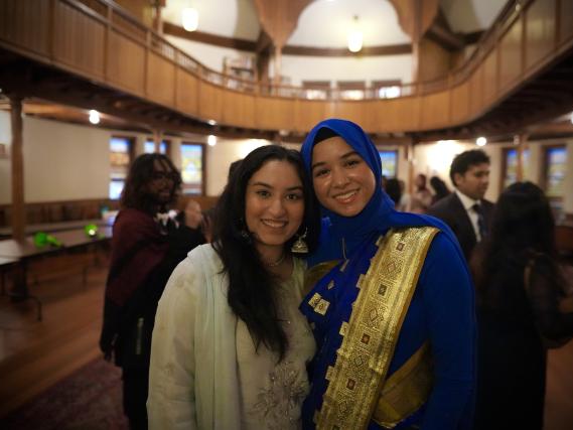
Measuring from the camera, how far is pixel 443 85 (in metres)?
12.1

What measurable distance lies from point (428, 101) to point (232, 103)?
5.85 m

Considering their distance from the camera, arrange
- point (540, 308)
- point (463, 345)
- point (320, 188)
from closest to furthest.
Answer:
1. point (463, 345)
2. point (320, 188)
3. point (540, 308)

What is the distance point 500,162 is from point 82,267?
12833 millimetres

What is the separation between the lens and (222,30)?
1407cm

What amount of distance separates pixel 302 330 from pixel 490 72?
24.8 ft

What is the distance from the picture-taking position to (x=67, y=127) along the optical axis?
10.5m

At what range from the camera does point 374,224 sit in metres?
1.29

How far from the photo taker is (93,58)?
6180mm

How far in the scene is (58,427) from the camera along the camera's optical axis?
2.90m

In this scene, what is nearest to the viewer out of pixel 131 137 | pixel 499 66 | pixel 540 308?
pixel 540 308

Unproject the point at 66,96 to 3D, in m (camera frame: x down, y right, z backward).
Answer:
(-2.12, -3.91, -6.94)

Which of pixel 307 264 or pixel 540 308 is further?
pixel 540 308

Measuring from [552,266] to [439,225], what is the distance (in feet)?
3.15

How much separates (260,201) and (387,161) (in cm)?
1430

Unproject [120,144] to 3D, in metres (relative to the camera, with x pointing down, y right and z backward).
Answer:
(-2.39, -5.61, -13.11)

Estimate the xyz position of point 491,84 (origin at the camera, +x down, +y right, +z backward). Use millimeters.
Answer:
(-2442, 3833, -7010)

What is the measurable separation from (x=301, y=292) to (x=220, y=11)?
14.6 metres

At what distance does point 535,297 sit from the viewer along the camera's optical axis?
177 cm

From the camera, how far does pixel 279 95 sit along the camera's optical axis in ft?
41.2

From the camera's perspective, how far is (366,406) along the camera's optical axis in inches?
47.4

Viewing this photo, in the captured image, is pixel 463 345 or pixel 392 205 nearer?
pixel 463 345

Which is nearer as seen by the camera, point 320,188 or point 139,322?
point 320,188
